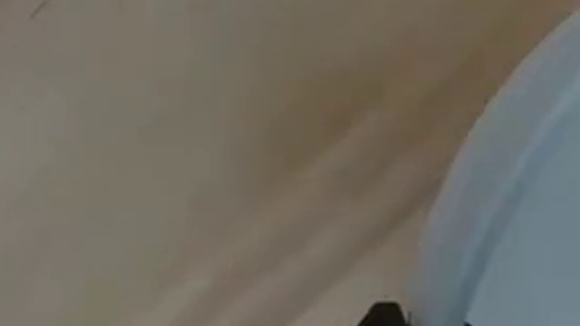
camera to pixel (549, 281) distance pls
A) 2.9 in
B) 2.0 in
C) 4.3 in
C)
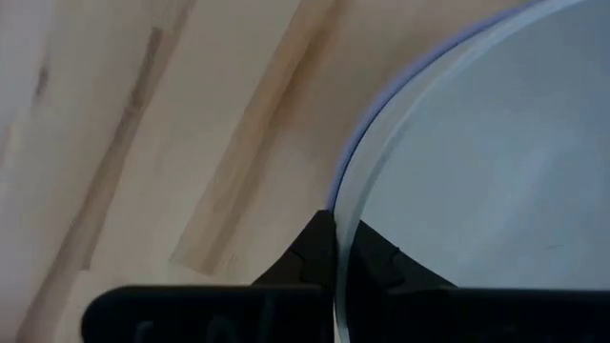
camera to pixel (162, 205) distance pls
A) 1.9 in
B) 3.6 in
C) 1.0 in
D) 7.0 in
D)
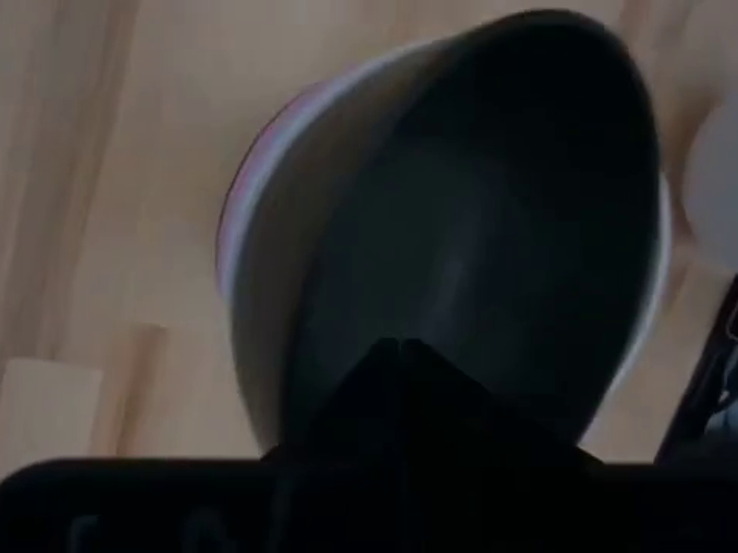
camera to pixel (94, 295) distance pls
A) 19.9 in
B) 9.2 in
B)
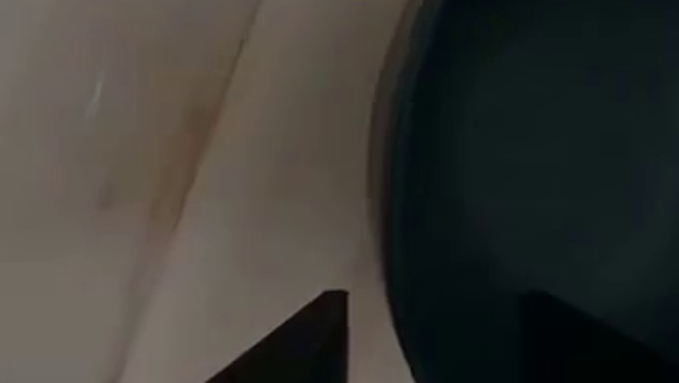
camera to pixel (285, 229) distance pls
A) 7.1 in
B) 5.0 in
A)
